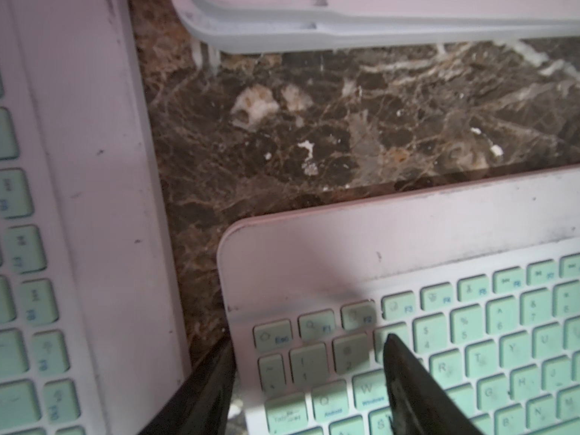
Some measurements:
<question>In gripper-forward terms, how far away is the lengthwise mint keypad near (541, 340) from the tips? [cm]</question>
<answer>roughly 1.0 cm</answer>
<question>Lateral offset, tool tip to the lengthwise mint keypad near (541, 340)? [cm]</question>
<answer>right by 10.1 cm</answer>
